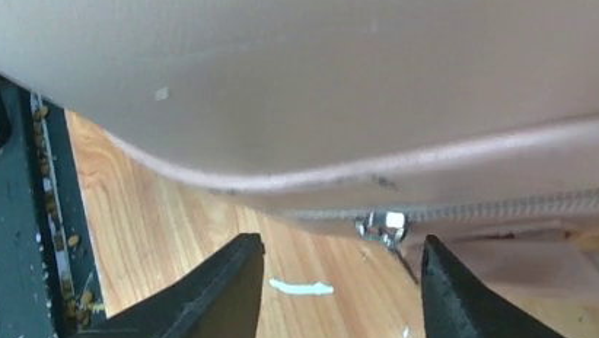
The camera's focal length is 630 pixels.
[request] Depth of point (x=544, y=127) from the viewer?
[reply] 9.6 centimetres.
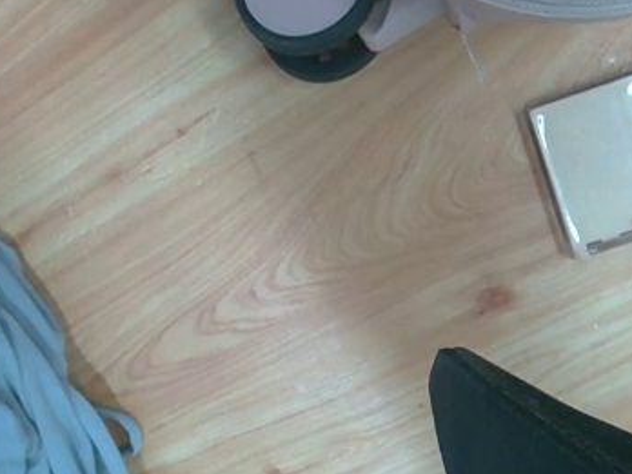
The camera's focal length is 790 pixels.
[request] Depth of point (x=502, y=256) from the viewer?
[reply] 35.8 centimetres.
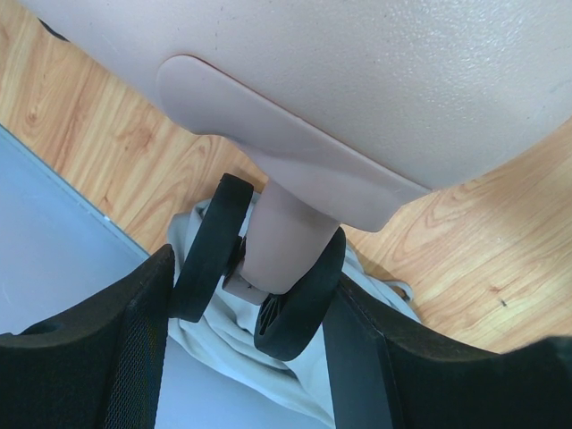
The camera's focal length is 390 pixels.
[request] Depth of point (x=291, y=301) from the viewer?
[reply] 11.9 centimetres.
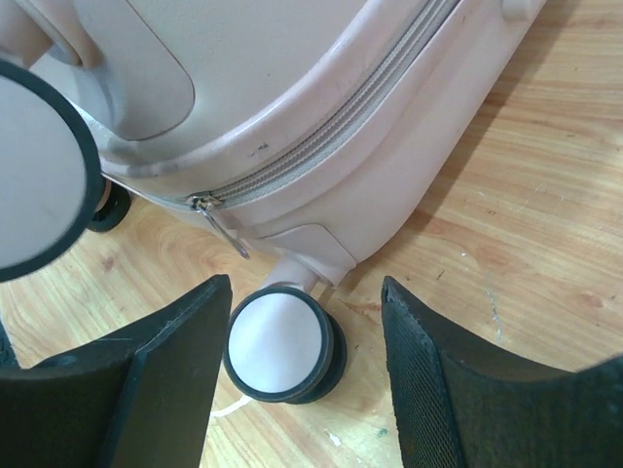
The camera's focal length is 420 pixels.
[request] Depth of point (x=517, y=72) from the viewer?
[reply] 27.8 centimetres.
